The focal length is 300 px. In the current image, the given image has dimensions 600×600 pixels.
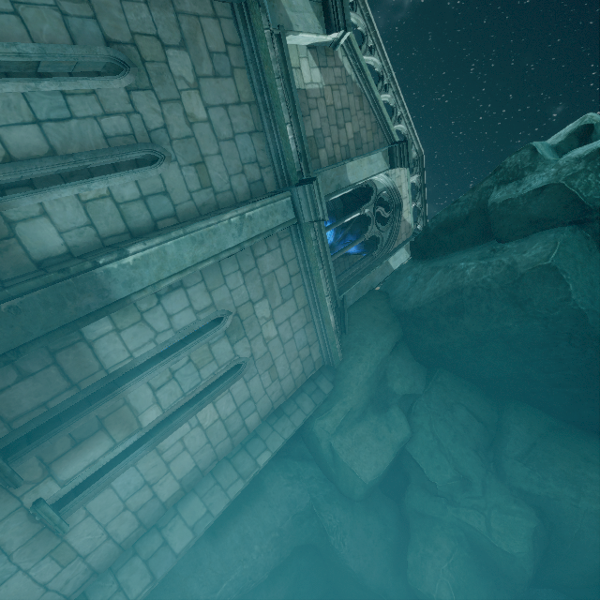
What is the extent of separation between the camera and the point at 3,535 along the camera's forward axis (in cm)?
324

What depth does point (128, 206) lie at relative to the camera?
12.1 ft

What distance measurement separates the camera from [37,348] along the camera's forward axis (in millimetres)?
2803

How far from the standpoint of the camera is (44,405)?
336cm

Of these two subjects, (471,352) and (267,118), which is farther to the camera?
(471,352)

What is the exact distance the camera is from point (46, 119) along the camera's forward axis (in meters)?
3.06

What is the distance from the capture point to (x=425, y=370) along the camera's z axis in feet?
24.2

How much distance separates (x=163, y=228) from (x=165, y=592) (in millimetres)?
6062

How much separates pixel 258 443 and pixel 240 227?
3947 millimetres

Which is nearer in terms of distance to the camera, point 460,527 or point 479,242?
point 460,527

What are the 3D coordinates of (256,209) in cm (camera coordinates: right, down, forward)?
(-64, -133, 440)

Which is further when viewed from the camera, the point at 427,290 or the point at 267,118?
the point at 427,290

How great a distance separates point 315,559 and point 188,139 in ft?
28.9

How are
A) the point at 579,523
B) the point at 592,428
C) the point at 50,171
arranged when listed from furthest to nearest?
the point at 592,428 → the point at 579,523 → the point at 50,171

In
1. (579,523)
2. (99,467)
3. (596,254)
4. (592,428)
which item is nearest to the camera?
(99,467)

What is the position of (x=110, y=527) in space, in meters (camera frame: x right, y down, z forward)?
(-2.56, 3.06, 4.04)

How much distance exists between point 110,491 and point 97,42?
540 centimetres

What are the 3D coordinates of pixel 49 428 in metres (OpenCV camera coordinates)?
(-2.93, 1.51, 3.51)

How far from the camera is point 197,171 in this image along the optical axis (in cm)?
425

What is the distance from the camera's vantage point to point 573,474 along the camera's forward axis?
548cm

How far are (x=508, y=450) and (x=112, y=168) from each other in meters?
8.83

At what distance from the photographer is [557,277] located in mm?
4711

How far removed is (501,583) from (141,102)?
9.82 meters
